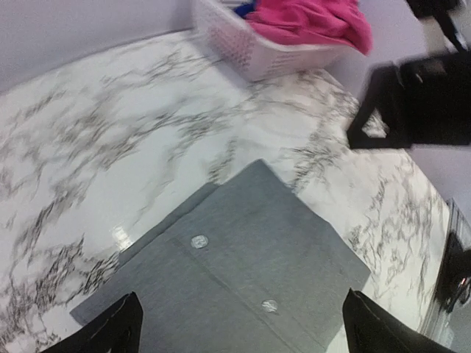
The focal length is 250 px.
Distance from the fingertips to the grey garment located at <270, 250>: 16.3 cm.
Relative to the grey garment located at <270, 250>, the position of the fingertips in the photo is lower.
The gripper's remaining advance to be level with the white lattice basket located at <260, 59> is 33.5 cm.
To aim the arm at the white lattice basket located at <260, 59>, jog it 3.0 cm right and 11.2 cm up.
